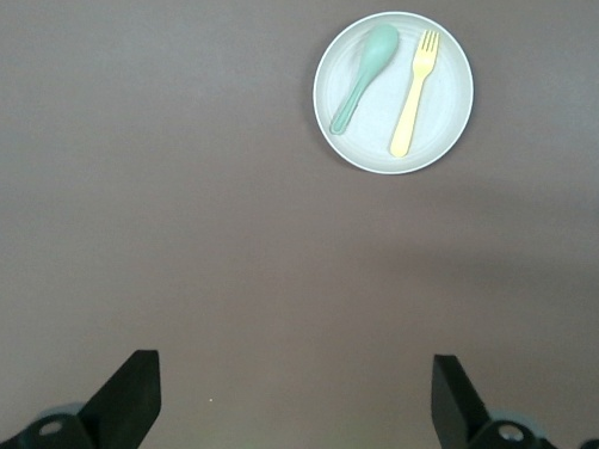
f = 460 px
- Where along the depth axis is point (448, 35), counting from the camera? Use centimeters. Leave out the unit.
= 53.0
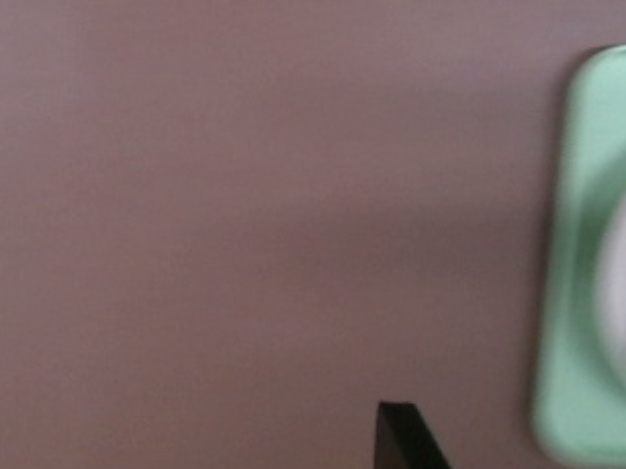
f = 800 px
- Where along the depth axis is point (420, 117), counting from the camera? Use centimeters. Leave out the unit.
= 47.4
